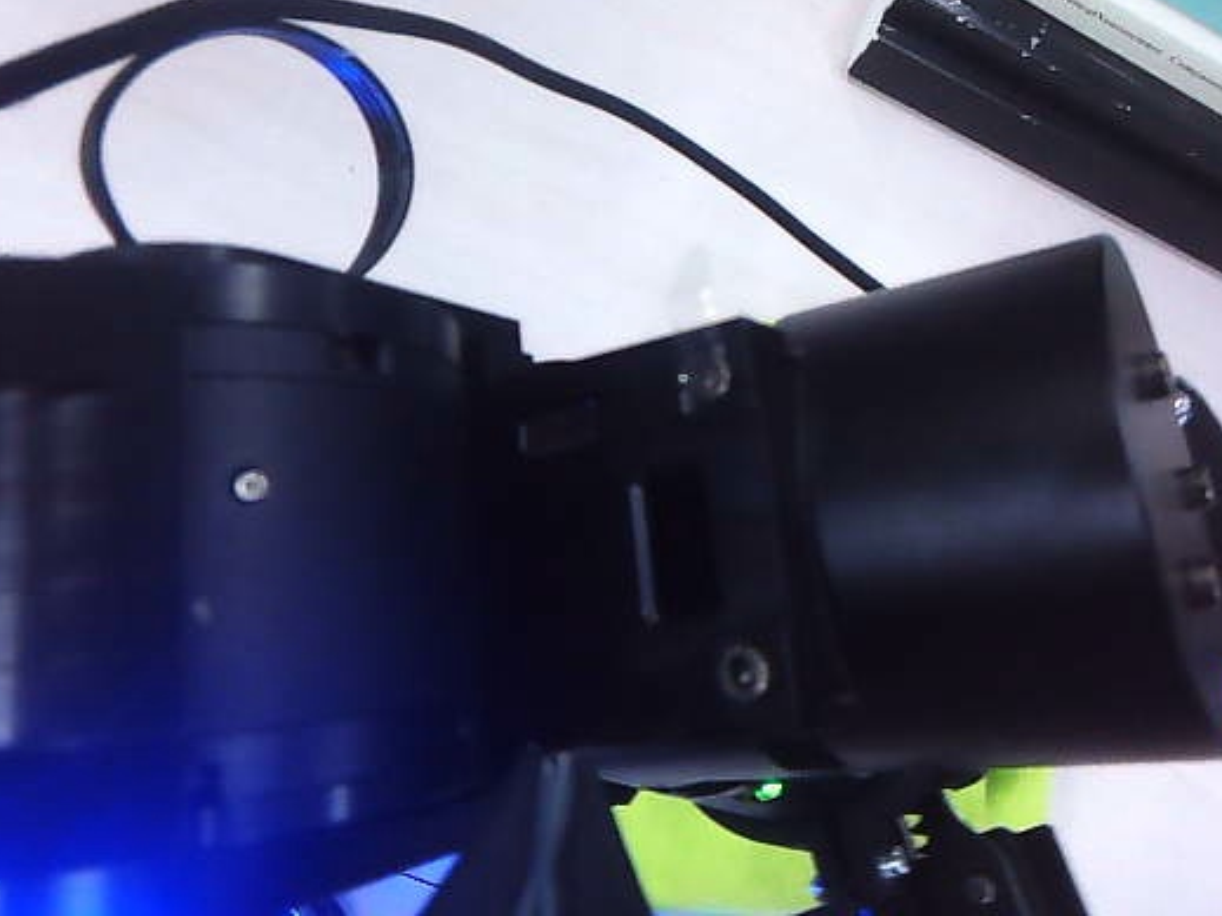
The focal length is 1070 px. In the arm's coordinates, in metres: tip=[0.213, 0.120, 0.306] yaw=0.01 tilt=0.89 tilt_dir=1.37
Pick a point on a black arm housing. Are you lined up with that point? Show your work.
Black arm housing: pixel (592, 538)
Where the gripper would land if it went straight down: (522, 750)
Offset right in the image ≈ 0.005 m
Offset up in the image ≈ 0.022 m
Image right, in the arm's axes = (cos(yaw), sin(yaw)) = (cos(0.01), sin(0.01)) = (1.000, 0.010)
Image up, in the arm's axes = (-sin(yaw), cos(yaw)) = (-0.010, 1.000)
Move = offset right × image right + offset up × image up = 0.005 × (1.000, 0.010) + 0.022 × (-0.010, 1.000) = (0.005, 0.022) m
Target = tip + move = (0.213, 0.120) + (0.005, 0.022) = (0.218, 0.142) m
Distance to move = √(0.005² + 0.022²) = 0.023 m
Lined up (within 0.02 m)? 0.023 ≥ 0.02, so no
